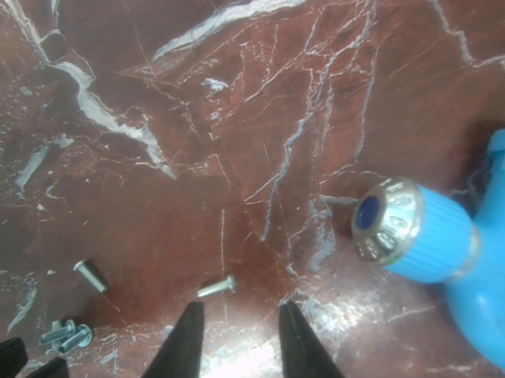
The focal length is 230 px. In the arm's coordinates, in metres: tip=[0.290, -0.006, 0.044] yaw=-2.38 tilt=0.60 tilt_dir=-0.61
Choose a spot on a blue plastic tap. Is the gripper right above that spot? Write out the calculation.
Blue plastic tap: pixel (481, 237)
Where the gripper would land: (249, 287)
Offset right in the image ≈ 0.096 m
Offset up in the image ≈ 0.030 m
Image right, in the arm's axes = (cos(yaw), sin(yaw)) = (cos(-2.38), sin(-2.38)) = (-0.724, -0.690)
Image up, in the arm's axes = (-sin(yaw), cos(yaw)) = (0.690, -0.724)
Move = offset right · image right + offset up · image up = 0.096 · (-0.724, -0.690) + 0.030 · (0.690, -0.724) = (-0.049, -0.088) m
Target = tip + move = (0.290, -0.006) + (-0.049, -0.088) = (0.241, -0.094) m
Length of the move = √((-0.049)² + (-0.088)²) = 0.101 m
Lined up (within 0.02 m)? 0.101 ≥ 0.02, so no
